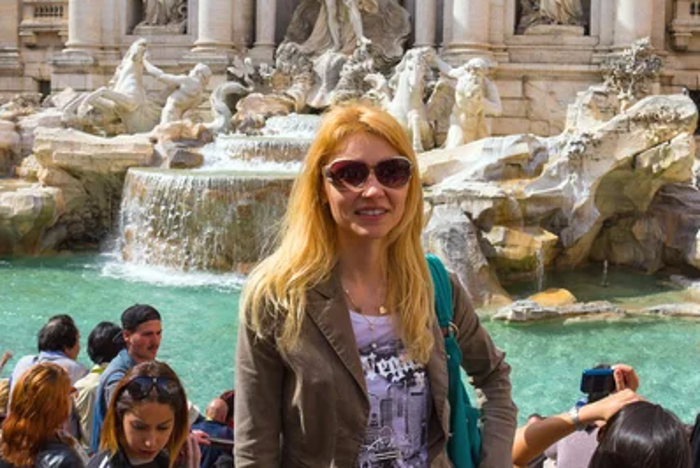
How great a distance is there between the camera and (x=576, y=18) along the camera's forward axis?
1640cm

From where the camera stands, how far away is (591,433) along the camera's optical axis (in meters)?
2.34

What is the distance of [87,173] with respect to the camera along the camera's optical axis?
1322 centimetres

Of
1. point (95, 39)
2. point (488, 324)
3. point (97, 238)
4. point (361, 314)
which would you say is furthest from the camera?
point (95, 39)

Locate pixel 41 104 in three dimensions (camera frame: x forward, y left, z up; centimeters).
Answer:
(1779, 588, 247)

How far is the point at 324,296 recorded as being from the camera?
1932 millimetres

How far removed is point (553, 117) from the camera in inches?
624

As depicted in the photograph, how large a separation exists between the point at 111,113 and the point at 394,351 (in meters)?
13.9

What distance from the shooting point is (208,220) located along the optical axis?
38.4 feet

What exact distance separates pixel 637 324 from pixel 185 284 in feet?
17.3

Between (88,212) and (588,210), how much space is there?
7.19 meters

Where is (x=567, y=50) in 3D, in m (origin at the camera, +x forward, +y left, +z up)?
(16.05, -3.82, 3.23)

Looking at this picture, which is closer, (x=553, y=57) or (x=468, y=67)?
(x=468, y=67)

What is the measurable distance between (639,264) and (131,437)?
10.8m

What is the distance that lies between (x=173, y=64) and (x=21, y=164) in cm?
441

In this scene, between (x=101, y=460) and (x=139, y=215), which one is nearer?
(x=101, y=460)

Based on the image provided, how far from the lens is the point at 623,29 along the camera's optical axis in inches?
609

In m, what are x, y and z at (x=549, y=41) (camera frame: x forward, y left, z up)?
(16.15, -3.53, 3.41)

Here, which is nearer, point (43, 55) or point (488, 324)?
point (488, 324)

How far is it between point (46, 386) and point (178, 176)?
9055mm

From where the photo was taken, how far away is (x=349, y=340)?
191 cm

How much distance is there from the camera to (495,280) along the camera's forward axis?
10222 millimetres

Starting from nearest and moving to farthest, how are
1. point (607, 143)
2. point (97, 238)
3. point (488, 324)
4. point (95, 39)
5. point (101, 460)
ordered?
point (101, 460) → point (488, 324) → point (607, 143) → point (97, 238) → point (95, 39)
